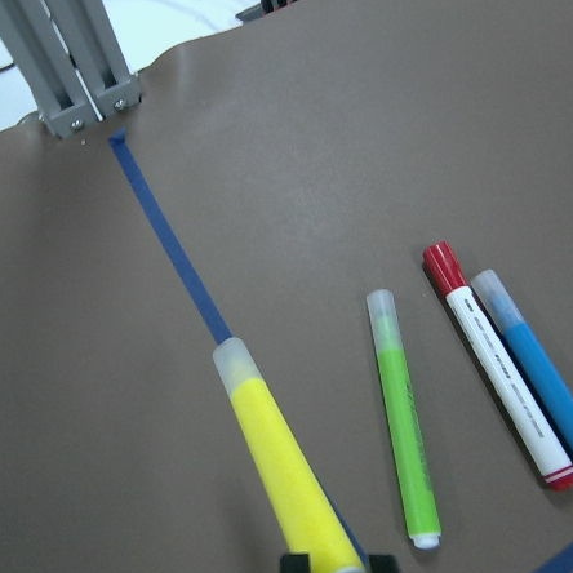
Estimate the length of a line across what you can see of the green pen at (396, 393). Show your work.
True span: about 13.6 cm
Edges: (376, 291), (427, 548)
Span in pixels = sqrt((427 - 376)^2 + (548 - 291)^2) = 262 px
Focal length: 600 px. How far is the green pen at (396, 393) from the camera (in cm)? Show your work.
Distance = focal length * true span / span in pixels = 600 * 13.6 / 262 = 31.1 cm
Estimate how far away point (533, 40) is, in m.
0.438
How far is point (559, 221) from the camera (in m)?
0.371
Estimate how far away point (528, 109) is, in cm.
41.1
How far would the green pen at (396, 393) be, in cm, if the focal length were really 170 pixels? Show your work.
Distance = focal length * true span / span in pixels = 170 * 13.6 / 262 = 8.8 cm
